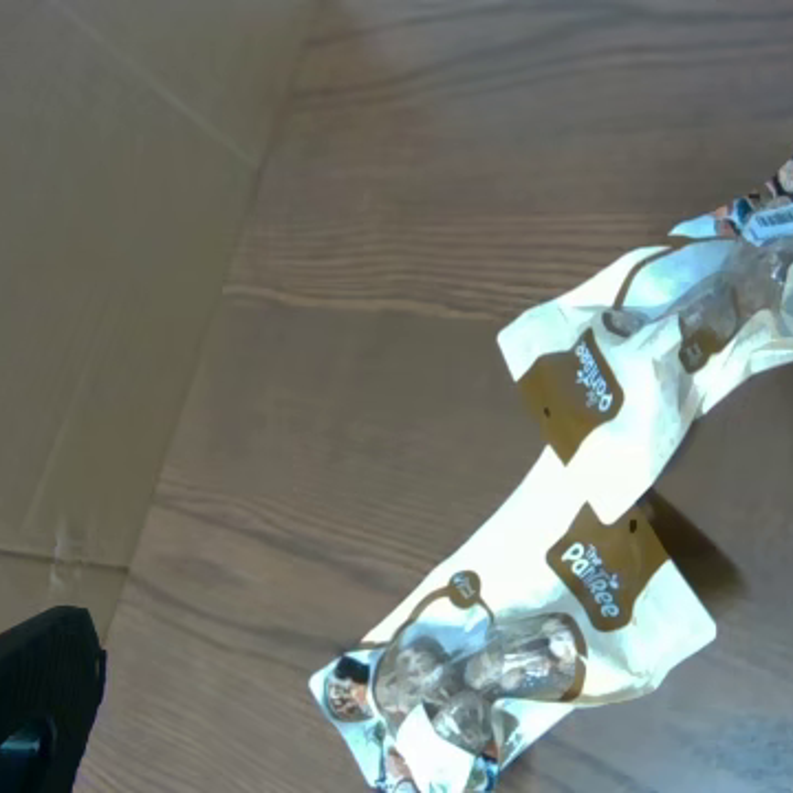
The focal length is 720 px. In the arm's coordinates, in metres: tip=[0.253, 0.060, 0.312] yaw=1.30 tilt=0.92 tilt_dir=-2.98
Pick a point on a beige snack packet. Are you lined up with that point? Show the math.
Beige snack packet: at (734, 300)
Spot straight below the gripper: (740, 658)
Gap right in the picture ≈ 0.025 m
Gap up in the picture ≈ 0.184 m
Picture right, in the arm's axes = (cos(yaw), sin(yaw)) = (cos(1.30), sin(1.30)) = (0.267, 0.964)
Picture up, in the arm's axes = (-sin(yaw), cos(yaw)) = (-0.964, 0.267)
Move = gap right × picture right + gap up × picture up = 0.025 × (0.267, 0.964) + 0.184 × (-0.964, 0.267) = (-0.171, 0.073) m
Target = tip + move = (0.253, 0.060) + (-0.171, 0.073) = (0.082, 0.133) m
Distance to move = √((-0.171)² + 0.073²) = 0.186 m
Lined up (within 0.02 m)? 0.186 ≥ 0.02, so no
